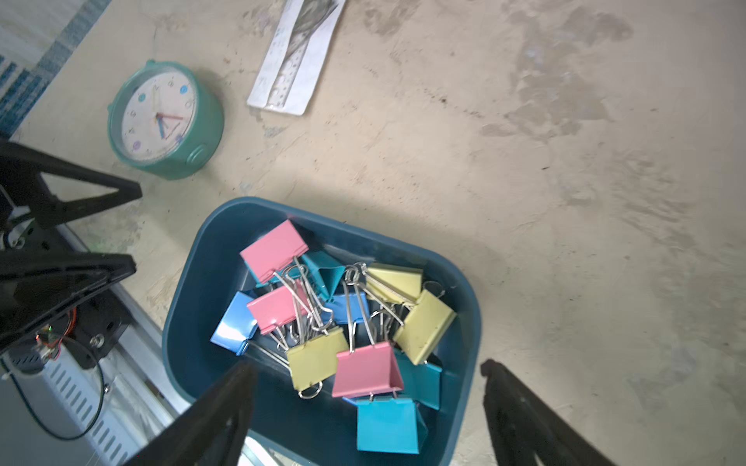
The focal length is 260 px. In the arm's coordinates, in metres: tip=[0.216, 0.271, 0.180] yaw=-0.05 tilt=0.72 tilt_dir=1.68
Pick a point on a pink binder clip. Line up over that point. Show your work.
Pink binder clip: at (369, 374)
Spot straight below the gripper: (392, 334)
Error right in the picture ≈ -0.018 m
Error up in the picture ≈ -0.025 m
Picture right, in the arm's axes = (cos(yaw), sin(yaw)) = (cos(-0.05), sin(-0.05)) = (0.999, -0.050)
Picture up, in the arm's axes = (-sin(yaw), cos(yaw)) = (0.050, 0.999)
Move = error right × picture right + error up × picture up = -0.018 × (0.999, -0.050) + (-0.025) × (0.050, 0.999) = (-0.019, -0.024) m
Goal = tip + move = (0.216, 0.271) + (-0.019, -0.024) = (0.197, 0.247) m
Length of the move = √((-0.019)² + (-0.024)²) = 0.031 m
Lined up before the move (within 0.02 m)? 0.031 ≥ 0.02, so no
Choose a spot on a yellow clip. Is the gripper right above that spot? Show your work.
Yellow clip: at (431, 316)
Spot straight below the gripper: (392, 334)
Error right in the picture ≈ 0.033 m
Error up in the picture ≈ 0.016 m
Picture right, in the arm's axes = (cos(yaw), sin(yaw)) = (cos(-0.05), sin(-0.05)) = (0.999, -0.050)
Picture up, in the arm's axes = (-sin(yaw), cos(yaw)) = (0.050, 0.999)
Move = error right × picture right + error up × picture up = 0.033 × (0.999, -0.050) + 0.016 × (0.050, 0.999) = (0.034, 0.014) m
Goal = tip + move = (0.216, 0.271) + (0.034, 0.014) = (0.250, 0.285) m
Length of the move = √(0.034² + 0.014²) = 0.037 m
Lined up (within 0.02 m)? 0.037 ≥ 0.02, so no
